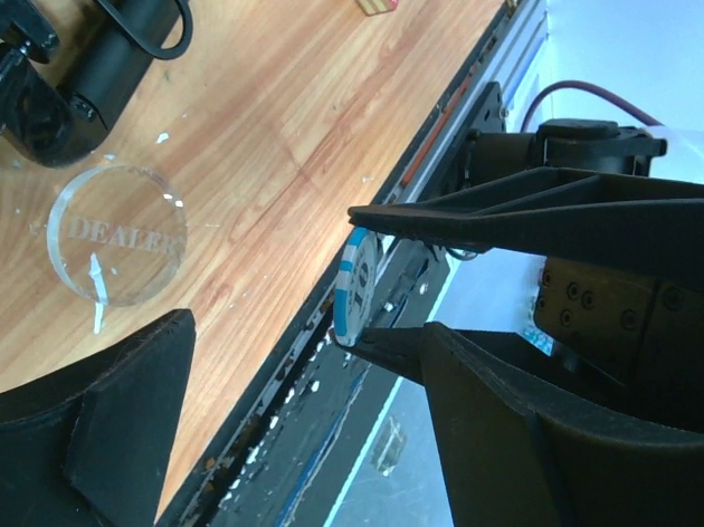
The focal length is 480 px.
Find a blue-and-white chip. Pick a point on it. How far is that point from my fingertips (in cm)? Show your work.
Where the fingertips would meet: pixel (305, 324), depth ≈ 14.9 cm
Blue-and-white chip: pixel (360, 256), depth ≈ 14.8 cm
Forward = object depth - fingertip depth = 14.8 - 14.9 = -0.1 cm
Right of the fingertips ≈ 1.7 cm
Down from the fingertips ≈ -2.1 cm
Distance = √(forward² + right² + down²) = √((-0.1)² + 1.7² + (-2.1)²) = 2.7 cm
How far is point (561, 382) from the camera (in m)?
0.16
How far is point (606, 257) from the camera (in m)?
0.12
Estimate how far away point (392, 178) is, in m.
0.37
